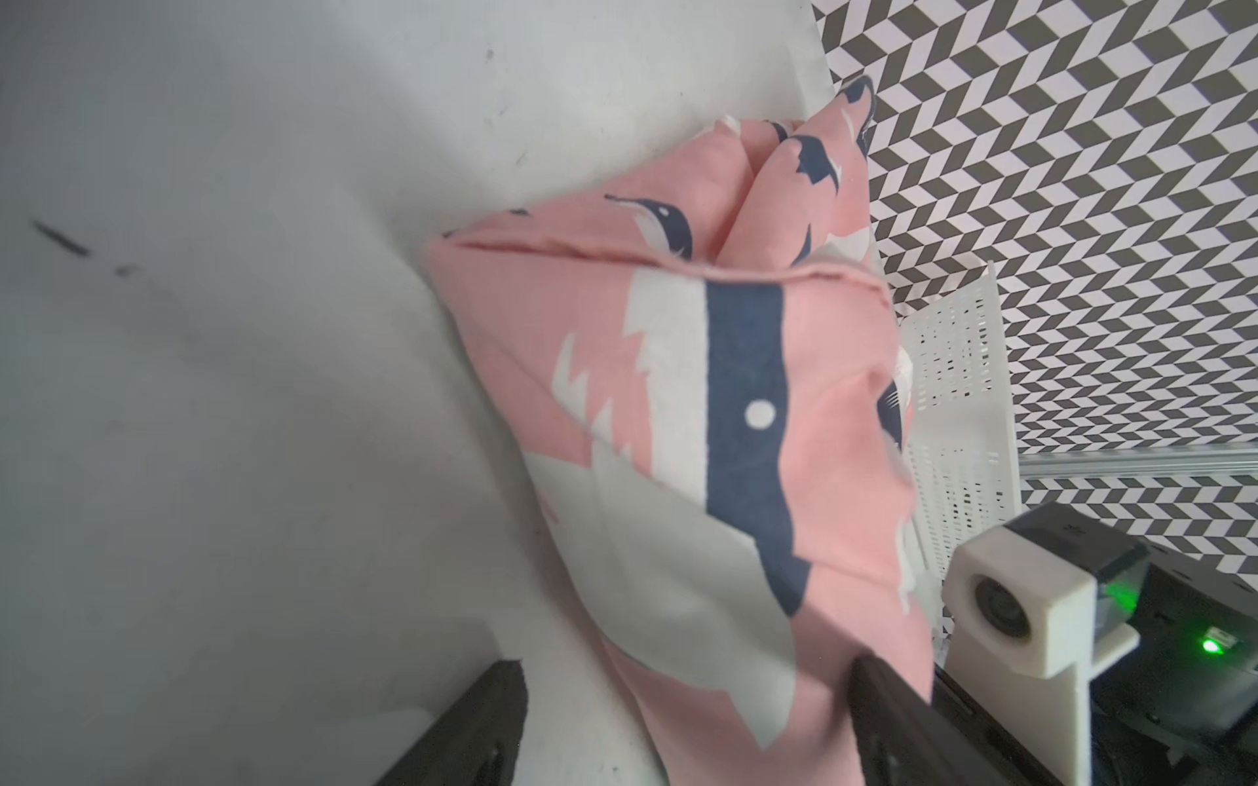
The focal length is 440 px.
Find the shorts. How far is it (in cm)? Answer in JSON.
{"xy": [681, 443], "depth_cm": 7.6}
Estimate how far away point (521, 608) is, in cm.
10.4
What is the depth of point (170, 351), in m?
0.061
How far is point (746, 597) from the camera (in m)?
0.084
